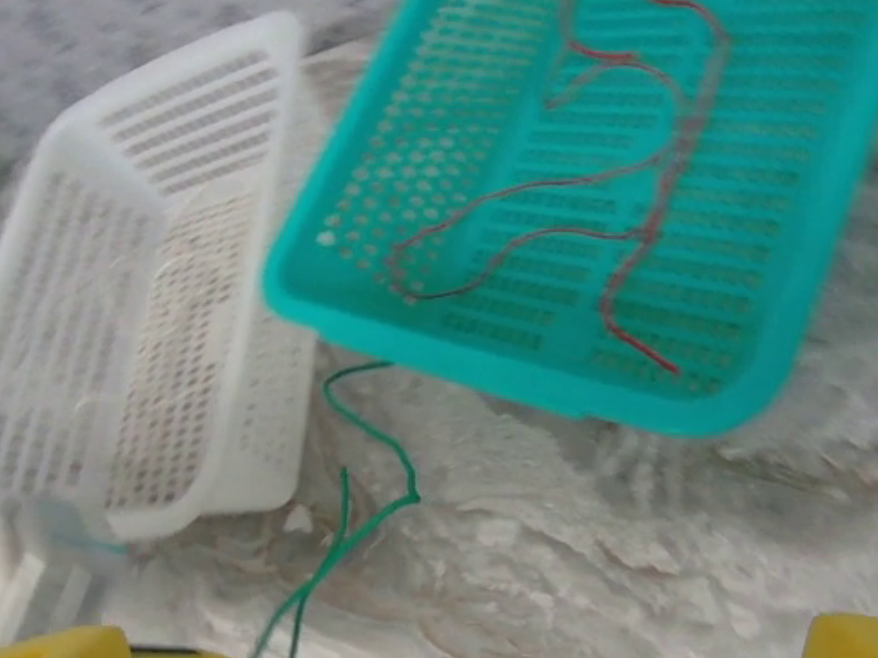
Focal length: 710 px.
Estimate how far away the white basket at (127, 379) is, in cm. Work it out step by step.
Physical size ≈ 34.9 cm
Edges: (100, 503), (235, 27)
Apparent size = √((235 - 100)² + (503 - 27)²) = 495 px
Distance from the camera = focal length × physical size / apparent size = 710 × 34.9 / 495 = 50.1 cm
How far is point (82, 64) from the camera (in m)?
0.689
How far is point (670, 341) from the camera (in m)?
0.364
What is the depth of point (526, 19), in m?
0.460
